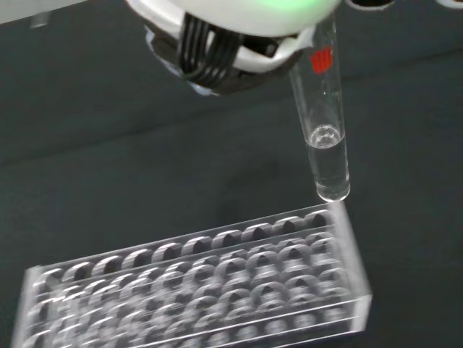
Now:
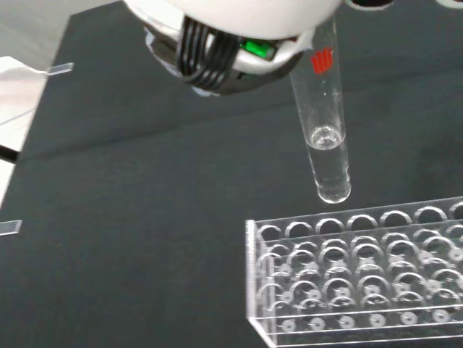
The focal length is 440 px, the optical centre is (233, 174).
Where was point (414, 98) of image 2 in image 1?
[226, 129]
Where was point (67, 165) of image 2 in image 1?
out of view
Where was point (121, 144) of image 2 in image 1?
out of view
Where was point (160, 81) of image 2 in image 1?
out of view
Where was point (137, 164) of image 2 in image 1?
out of view
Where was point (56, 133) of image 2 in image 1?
out of view
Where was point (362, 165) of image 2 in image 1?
[176, 196]
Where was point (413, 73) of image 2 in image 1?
[226, 106]
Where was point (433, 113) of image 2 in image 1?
[240, 143]
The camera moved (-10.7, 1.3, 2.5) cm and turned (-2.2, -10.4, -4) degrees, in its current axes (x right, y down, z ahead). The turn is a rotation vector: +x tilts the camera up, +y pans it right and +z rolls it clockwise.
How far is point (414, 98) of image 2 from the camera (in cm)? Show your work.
In image 1: (226, 129)
Lens distortion: small
Without the rotation = (226, 129) rotated by (2.2, 10.4, 4) degrees = (310, 113)
Disparity in x = 310 - 414 = -104 px
Pixels from centre = 310 - 233 = 77 px
Depth = (focal length * move right - pixels from centre * move ahead) / disparity = (440 * (-10.7) - 77 * 2.5) / (-104) = (-4708 - 192.5) / (-104) = -4900.5 / (-104) = 47.1 cm
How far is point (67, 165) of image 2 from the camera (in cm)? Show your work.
In image 1: out of view, so can't triangulate
Depth: about 56.9 cm
